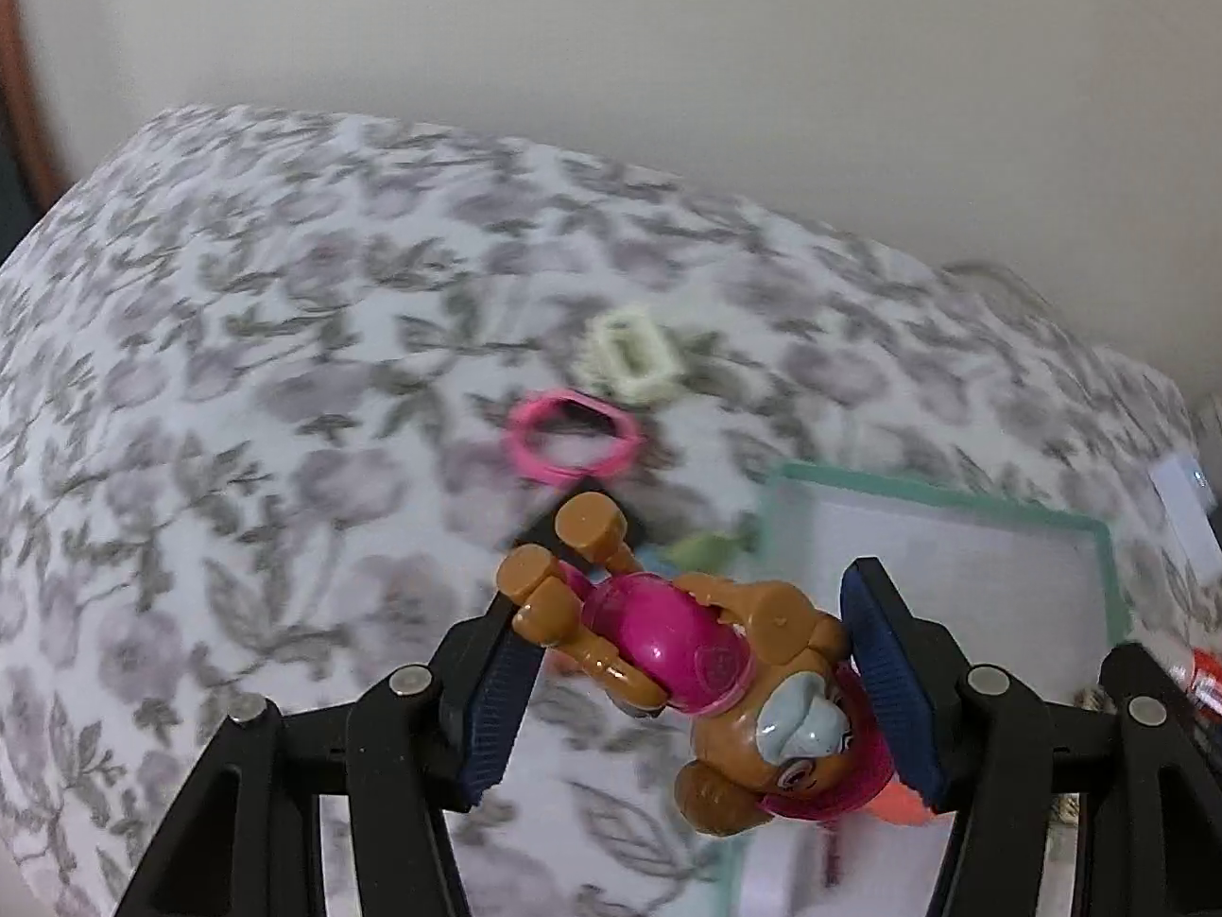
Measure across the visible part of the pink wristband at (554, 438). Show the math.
True size ≈ 6.6 cm
Opposite edges: (506, 448), (635, 423)
Apparent size = √((635 - 506)² + (448 - 423)²) = 131 px
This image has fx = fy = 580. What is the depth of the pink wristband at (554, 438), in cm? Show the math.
Distance from the camera = focal length × true size / apparent size = 580 × 6.6 / 131 = 29.2 cm
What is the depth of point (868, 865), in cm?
19.9
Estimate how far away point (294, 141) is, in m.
0.411
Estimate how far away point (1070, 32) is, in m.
0.285
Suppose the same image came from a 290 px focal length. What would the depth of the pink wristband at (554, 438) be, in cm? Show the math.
Distance from the camera = focal length × true size / apparent size = 290 × 6.6 / 131 = 14.6 cm
